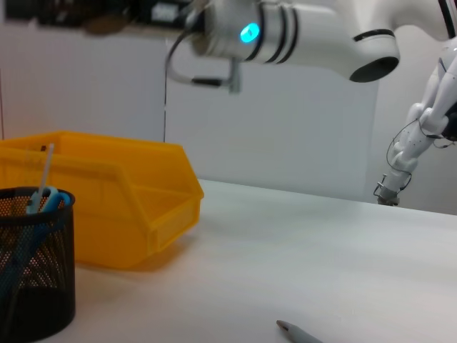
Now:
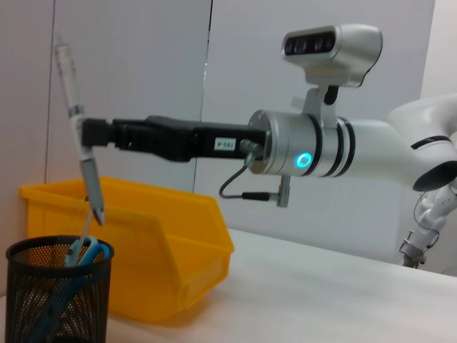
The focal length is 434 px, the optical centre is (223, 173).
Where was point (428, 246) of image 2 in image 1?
[401, 188]
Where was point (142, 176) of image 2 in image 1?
[108, 130]
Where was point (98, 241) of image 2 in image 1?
[58, 190]
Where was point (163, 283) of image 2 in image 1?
[131, 229]
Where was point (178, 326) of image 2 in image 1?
[151, 270]
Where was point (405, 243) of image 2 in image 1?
[379, 186]
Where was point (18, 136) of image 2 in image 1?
out of view
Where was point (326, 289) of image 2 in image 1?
[297, 228]
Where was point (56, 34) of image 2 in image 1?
out of view
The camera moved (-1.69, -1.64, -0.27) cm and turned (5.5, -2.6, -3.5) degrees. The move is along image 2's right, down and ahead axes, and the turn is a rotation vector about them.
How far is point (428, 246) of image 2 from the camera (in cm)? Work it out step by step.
Match in image 1: (401, 188)
Lens distortion: small
With the camera's turn undone = (401, 188) rotated by (-5.5, 2.6, 3.5) degrees = (424, 243)
Disparity in x = 424 - 428 = -4 px, too small to triangulate
Depth ≈ 191.8 cm
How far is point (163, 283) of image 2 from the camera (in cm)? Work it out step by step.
Match in image 1: (131, 229)
Lens distortion: small
With the camera's turn undone = (131, 229) rotated by (-5.5, 2.6, 3.5) degrees = (146, 266)
Disparity in x = 146 - 163 = -17 px
Pixels from centre = 146 - 223 = -77 px
Depth = (focal length * move right - pixels from centre * move ahead) / disparity = (434 * (-1.69) - (-77) * (-0.27)) / (-17) = (-733.46 - 20.79) / (-17) = -754.25 / (-17) = 44.4 cm
